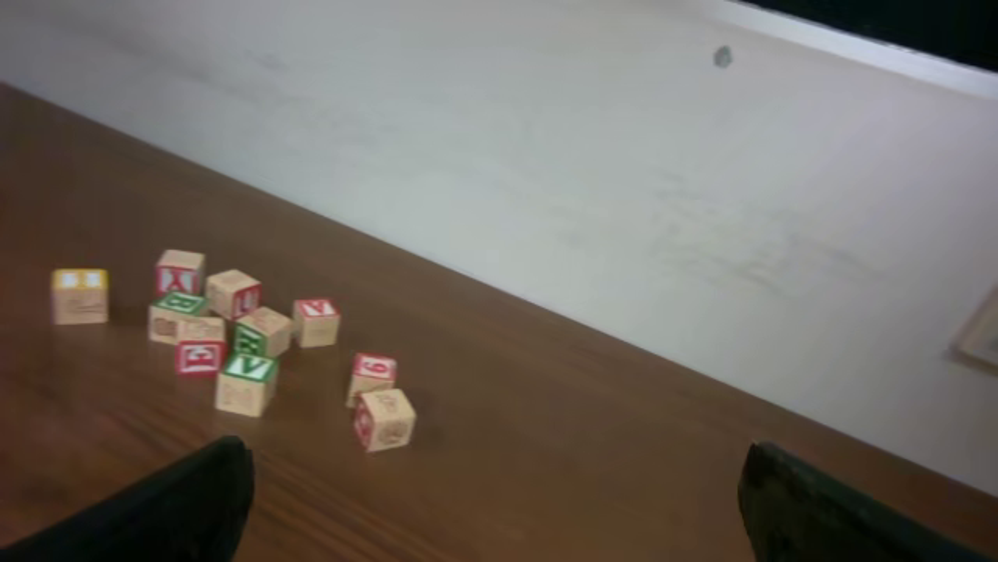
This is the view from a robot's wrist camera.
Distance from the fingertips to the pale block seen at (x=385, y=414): two hundred seventy-one millimetres.
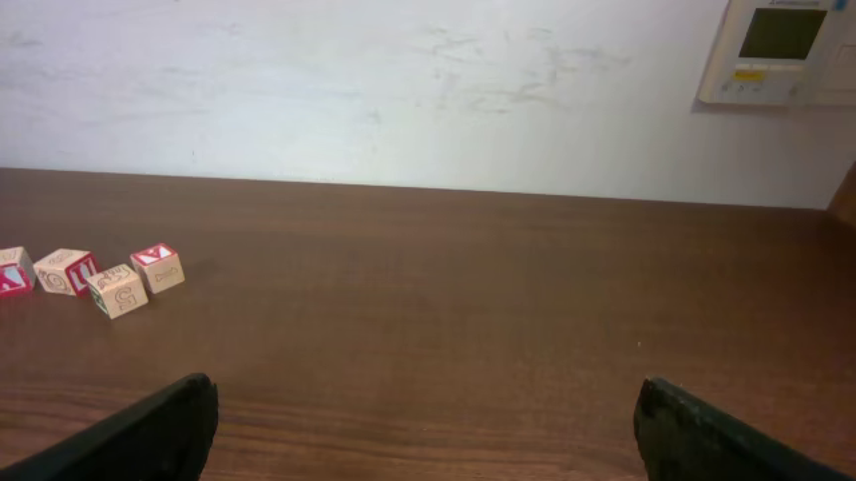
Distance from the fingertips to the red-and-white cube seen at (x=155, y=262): three hundred seventy-six millimetres.
